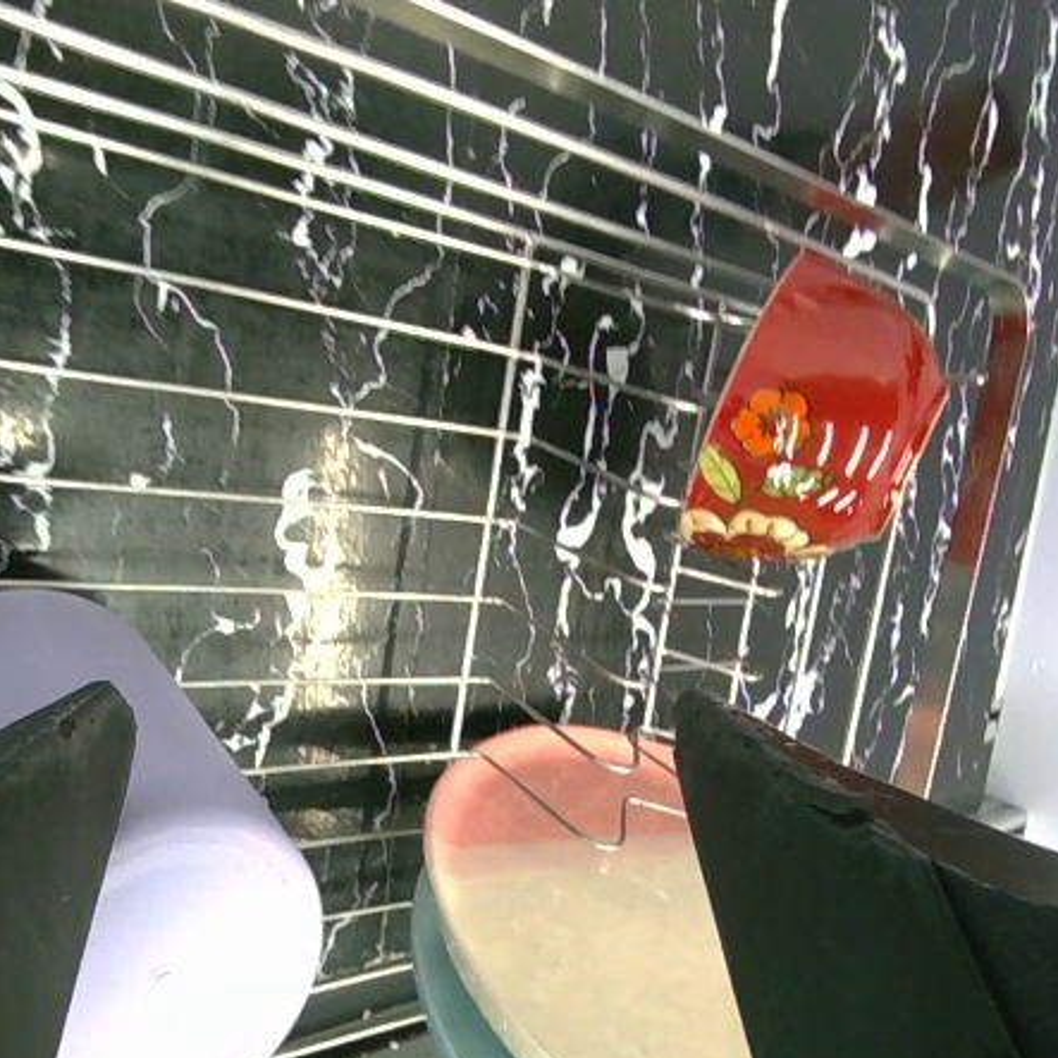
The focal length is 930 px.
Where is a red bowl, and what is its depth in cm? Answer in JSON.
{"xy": [832, 400], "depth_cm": 30.3}
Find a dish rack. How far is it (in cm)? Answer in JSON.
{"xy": [306, 333], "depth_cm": 31.5}
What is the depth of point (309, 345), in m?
0.316
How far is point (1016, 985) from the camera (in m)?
0.066
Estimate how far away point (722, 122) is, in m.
0.404
